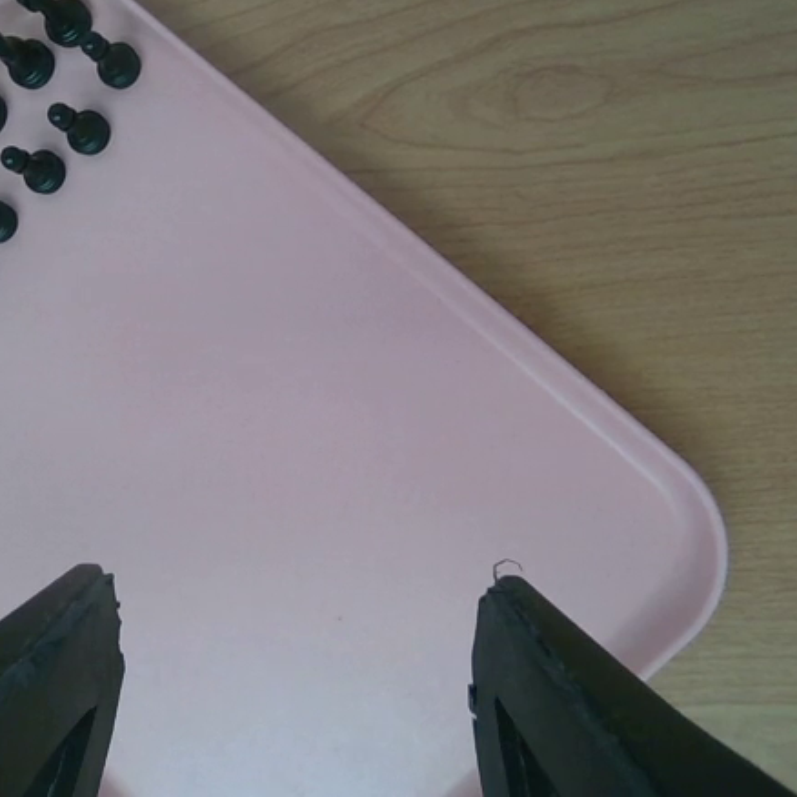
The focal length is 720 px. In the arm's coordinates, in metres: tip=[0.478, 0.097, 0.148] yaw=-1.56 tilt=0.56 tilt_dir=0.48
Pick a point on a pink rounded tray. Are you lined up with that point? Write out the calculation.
Pink rounded tray: pixel (215, 386)
Spot straight below the gripper: (421, 485)
Error right in the picture ≈ -0.069 m
Error up in the picture ≈ 0.031 m
Picture right, in the arm's axes = (cos(yaw), sin(yaw)) = (cos(-1.56), sin(-1.56)) = (0.011, -1.000)
Picture up, in the arm's axes = (-sin(yaw), cos(yaw)) = (1.000, 0.011)
Move = error right * picture right + error up * picture up = -0.069 * (0.011, -1.000) + 0.031 * (1.000, 0.011) = (0.030, 0.069) m
New position = tip + move = (0.478, 0.097) + (0.030, 0.069) = (0.508, 0.166) m
Length of the move = sqrt(0.030^2 + 0.069^2) = 0.075 m
Lined up (within 0.02 m)? 0.075 >= 0.02, so no
